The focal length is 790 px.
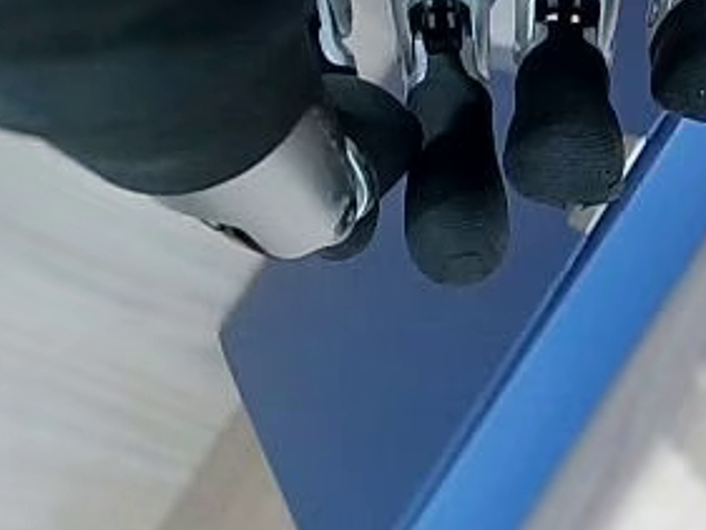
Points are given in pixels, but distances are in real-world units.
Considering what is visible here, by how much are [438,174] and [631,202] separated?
13.6 cm

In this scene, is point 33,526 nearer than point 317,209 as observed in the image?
No

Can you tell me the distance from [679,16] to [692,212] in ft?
0.458

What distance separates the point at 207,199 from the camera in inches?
3.32

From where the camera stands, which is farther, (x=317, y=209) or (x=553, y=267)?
(x=553, y=267)

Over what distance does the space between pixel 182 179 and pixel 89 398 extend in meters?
0.348

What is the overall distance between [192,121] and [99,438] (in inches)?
14.67

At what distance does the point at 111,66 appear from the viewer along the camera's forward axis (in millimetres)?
55

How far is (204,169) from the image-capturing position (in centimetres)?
7.6

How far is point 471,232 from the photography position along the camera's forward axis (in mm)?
115

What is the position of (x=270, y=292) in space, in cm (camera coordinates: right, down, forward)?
(-3.9, 1.2, 38.3)

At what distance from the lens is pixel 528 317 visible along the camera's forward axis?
241 millimetres

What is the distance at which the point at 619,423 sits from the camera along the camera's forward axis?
0.845ft

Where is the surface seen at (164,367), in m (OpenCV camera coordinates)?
(-0.093, 0.050, 0.410)

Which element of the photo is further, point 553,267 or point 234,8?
point 553,267

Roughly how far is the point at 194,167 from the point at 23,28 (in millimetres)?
25

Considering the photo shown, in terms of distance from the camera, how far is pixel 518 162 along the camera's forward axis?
0.115 meters

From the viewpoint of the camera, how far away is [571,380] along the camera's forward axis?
0.248 metres

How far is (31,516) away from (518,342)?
282 millimetres

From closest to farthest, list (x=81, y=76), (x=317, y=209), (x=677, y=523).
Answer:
(x=81, y=76) < (x=317, y=209) < (x=677, y=523)

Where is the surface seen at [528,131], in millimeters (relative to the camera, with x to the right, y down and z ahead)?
(26, -20, 114)

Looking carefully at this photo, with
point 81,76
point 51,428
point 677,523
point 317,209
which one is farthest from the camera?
point 51,428

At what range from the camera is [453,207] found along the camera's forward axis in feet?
0.378
